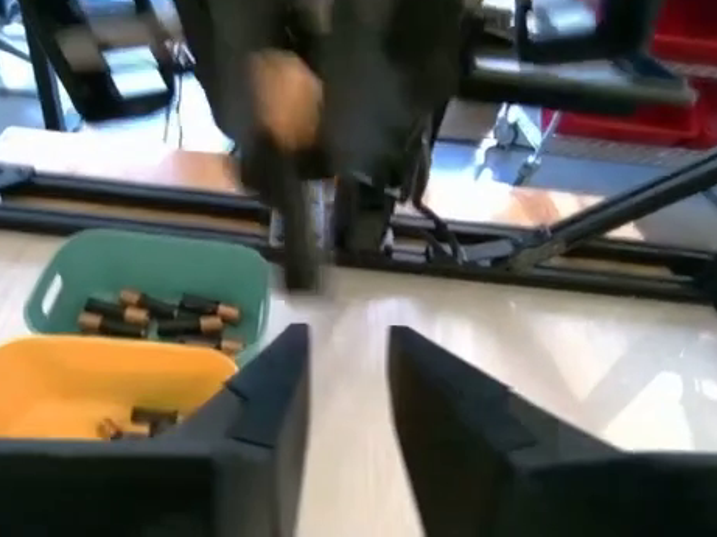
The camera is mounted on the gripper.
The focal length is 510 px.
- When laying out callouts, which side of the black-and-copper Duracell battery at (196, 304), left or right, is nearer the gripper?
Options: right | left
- right
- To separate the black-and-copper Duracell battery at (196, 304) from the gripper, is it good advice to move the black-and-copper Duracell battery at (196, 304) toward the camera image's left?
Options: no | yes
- yes
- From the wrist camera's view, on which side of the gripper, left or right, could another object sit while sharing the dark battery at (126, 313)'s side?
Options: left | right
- left
